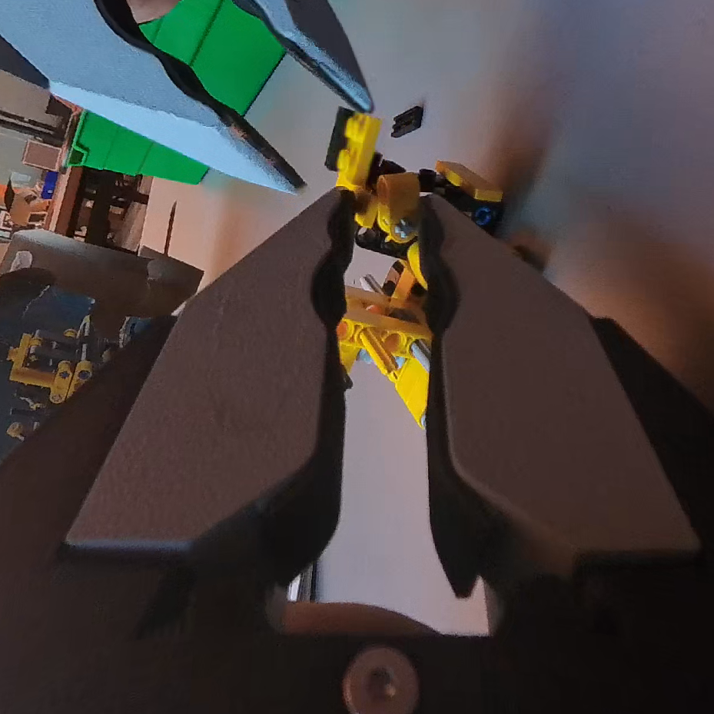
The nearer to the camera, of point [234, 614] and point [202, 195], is point [234, 614].
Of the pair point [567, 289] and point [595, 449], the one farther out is point [567, 289].
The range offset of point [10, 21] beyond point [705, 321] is 3 cm.
